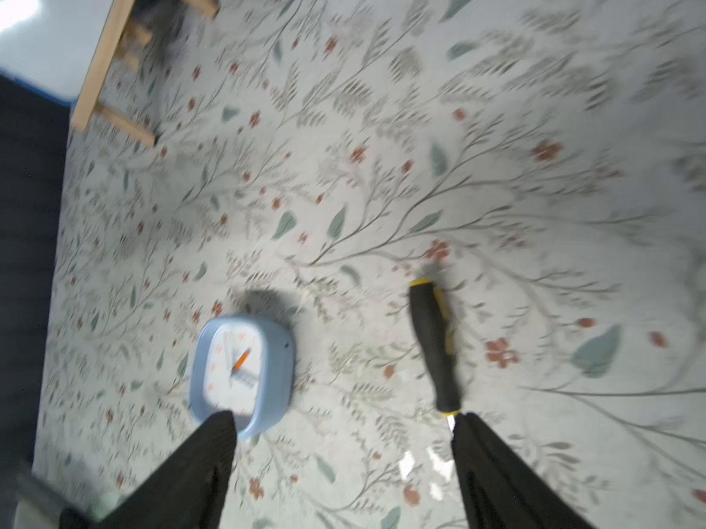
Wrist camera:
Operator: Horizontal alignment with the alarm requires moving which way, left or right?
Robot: left
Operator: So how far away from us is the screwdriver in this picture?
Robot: 19.7 centimetres
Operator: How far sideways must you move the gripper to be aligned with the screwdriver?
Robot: 5.8 centimetres right
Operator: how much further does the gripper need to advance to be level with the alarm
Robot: 14.8 centimetres
